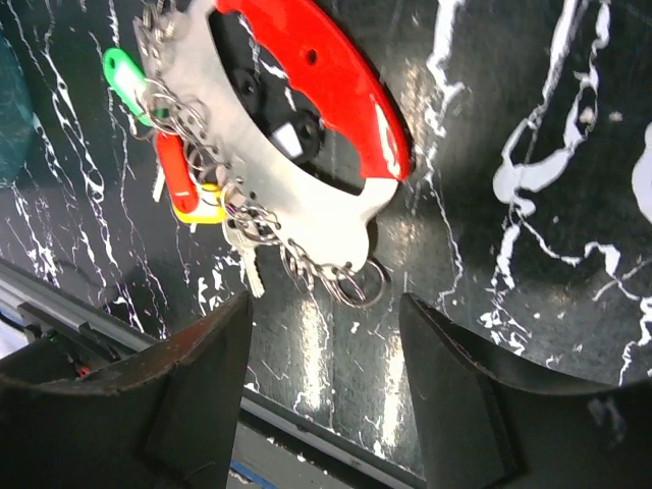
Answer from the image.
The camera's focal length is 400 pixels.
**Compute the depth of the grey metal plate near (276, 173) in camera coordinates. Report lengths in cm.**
Its depth is about 18.7 cm.

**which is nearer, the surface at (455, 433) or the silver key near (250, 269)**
I'd say the surface at (455, 433).

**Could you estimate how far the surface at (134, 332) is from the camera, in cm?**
Approximately 36.0 cm.

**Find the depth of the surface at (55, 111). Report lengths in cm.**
Looks like 28.0 cm.

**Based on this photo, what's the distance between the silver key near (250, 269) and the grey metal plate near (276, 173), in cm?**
I'd say 6.8 cm.

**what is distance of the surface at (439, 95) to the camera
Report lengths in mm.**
141 mm, roughly.

